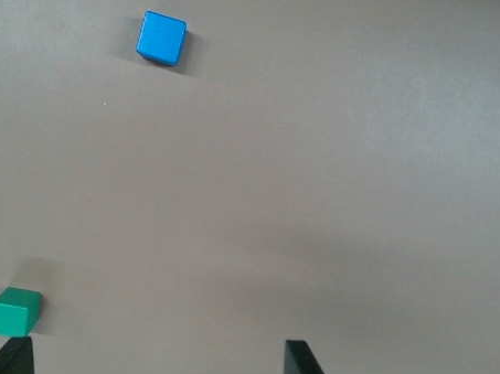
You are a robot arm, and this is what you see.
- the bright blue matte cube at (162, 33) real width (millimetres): 51
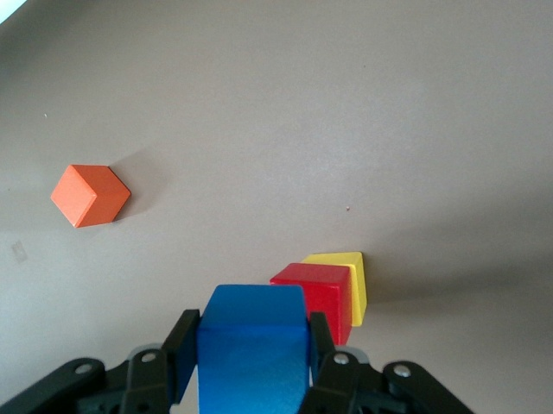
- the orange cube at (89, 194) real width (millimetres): 69
